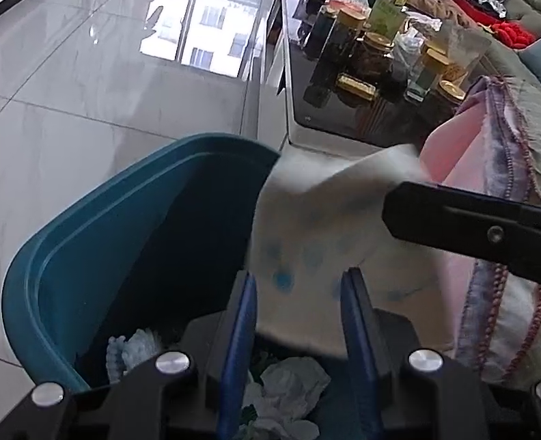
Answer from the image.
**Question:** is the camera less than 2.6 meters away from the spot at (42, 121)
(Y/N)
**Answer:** Y

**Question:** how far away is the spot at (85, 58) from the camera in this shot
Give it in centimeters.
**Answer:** 134.9 centimeters

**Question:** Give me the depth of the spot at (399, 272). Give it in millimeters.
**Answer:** 138 millimeters

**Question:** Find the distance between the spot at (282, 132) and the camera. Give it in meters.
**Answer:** 0.822 meters

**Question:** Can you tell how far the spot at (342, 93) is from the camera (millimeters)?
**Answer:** 932 millimeters

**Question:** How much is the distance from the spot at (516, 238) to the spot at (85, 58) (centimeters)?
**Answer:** 157.0 centimeters

